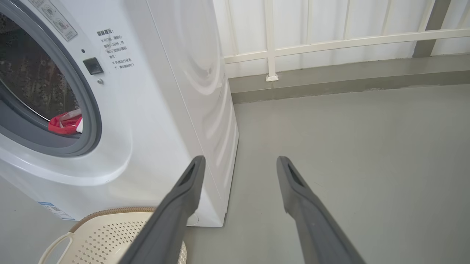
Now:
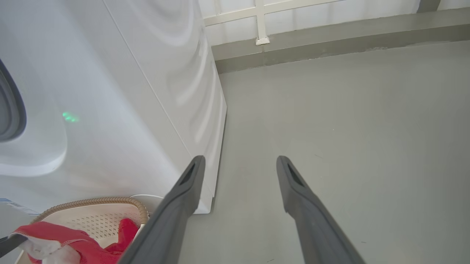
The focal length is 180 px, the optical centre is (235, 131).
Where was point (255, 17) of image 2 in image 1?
[266, 58]
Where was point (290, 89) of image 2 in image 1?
[295, 122]
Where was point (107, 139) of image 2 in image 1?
[158, 161]
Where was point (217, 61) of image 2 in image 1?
[232, 94]
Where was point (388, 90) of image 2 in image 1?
[382, 128]
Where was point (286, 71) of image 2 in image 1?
[292, 105]
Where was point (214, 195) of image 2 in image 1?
[226, 212]
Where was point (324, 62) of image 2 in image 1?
[327, 99]
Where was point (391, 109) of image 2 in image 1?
[384, 145]
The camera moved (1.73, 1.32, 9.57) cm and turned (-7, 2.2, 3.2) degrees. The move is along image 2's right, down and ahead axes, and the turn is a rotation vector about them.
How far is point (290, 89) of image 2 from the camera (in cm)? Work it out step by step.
In image 1: (295, 122)
Lens distortion: small
Corrected for the turn = (295, 122) rotated by (7, -2.2, -3.2) degrees = (287, 97)
Parallax in y = 97 - 89 = 8 px, too small to triangulate
Depth: about 70.7 cm
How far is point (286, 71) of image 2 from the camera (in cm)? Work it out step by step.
In image 1: (292, 105)
Lens distortion: small
Corrected for the turn = (292, 105) rotated by (7, -2.2, -3.2) degrees = (284, 79)
Parallax in y = 79 - 71 = 8 px, too small to triangulate
Depth: about 80.8 cm
